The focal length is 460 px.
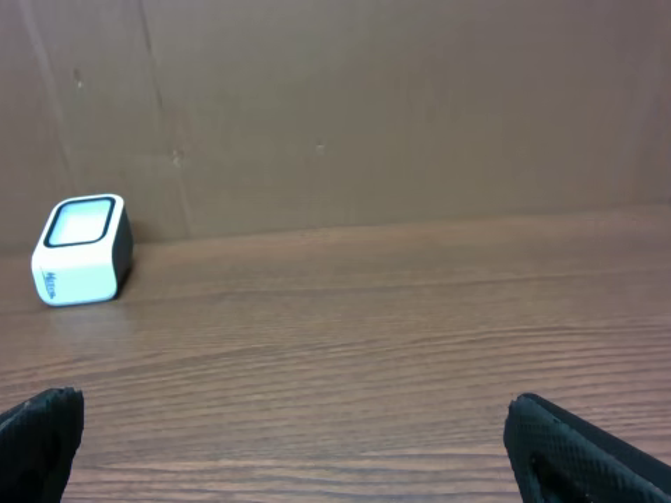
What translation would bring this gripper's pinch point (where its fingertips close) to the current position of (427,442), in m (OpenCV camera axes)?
(0.069, 0.092, 0.214)

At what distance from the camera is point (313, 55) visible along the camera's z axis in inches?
21.47

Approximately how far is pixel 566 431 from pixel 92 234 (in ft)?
1.697

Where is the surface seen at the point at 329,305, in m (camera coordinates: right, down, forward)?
(-0.007, 0.055, 0.464)

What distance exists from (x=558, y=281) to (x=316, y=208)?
0.309 metres

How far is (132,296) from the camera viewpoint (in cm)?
49.7

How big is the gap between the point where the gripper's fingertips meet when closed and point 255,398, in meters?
0.271

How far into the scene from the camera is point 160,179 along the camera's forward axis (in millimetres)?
599

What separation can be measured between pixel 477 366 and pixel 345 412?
4.56 inches

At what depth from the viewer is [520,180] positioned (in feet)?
2.101

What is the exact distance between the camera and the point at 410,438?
1.023ft

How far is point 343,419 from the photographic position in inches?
12.87

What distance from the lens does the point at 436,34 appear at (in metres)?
0.547

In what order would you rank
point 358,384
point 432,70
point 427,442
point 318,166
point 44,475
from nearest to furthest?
point 44,475, point 427,442, point 358,384, point 432,70, point 318,166

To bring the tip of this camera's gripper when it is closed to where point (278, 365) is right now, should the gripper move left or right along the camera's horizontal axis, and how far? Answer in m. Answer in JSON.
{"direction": "left", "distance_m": 0.039}

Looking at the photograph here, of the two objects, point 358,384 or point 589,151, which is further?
point 589,151

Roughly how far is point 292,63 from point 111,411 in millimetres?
429

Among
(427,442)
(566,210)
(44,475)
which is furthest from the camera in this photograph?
(566,210)

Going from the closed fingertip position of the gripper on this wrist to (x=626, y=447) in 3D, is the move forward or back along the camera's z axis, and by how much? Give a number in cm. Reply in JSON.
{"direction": "back", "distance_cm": 2.2}

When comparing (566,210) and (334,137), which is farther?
(566,210)

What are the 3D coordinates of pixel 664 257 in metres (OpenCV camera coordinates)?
(0.354, 0.007, 0.522)

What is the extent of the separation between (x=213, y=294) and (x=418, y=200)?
313 millimetres

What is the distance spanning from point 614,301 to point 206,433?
38.9 cm

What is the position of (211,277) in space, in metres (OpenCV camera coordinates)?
(-0.149, 0.031, 0.533)

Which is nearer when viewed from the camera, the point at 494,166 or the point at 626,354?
the point at 626,354

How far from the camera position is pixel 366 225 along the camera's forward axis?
25.42 inches

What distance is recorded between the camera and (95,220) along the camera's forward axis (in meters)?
0.505
